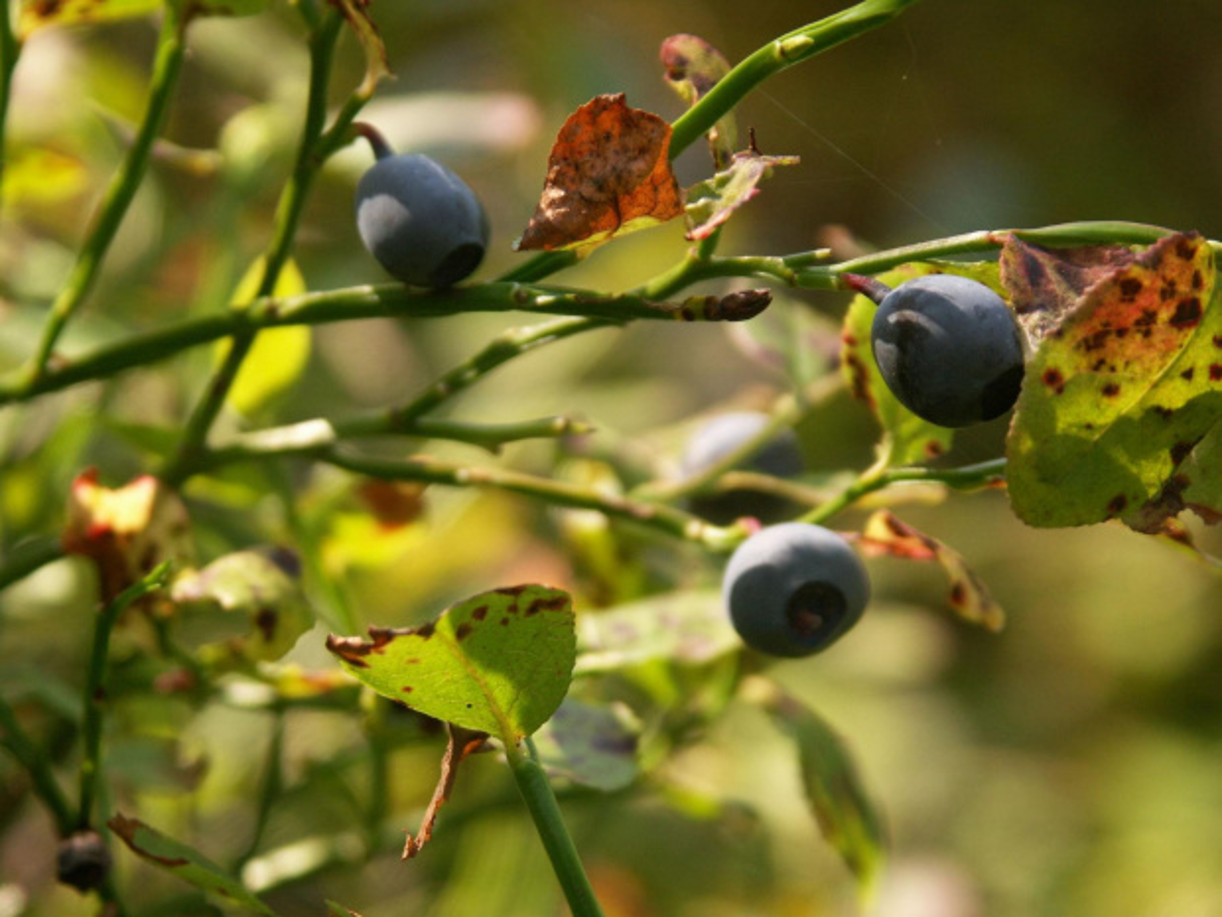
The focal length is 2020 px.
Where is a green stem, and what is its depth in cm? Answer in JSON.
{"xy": [272, 255], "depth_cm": 12.3}
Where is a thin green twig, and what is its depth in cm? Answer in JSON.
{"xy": [543, 493], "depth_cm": 13.4}
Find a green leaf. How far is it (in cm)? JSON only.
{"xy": [475, 661], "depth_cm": 10.3}
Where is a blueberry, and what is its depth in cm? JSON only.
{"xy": [949, 350], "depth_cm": 10.2}
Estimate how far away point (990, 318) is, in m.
0.104
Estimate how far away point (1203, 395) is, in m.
0.103
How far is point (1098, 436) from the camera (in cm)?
10.3
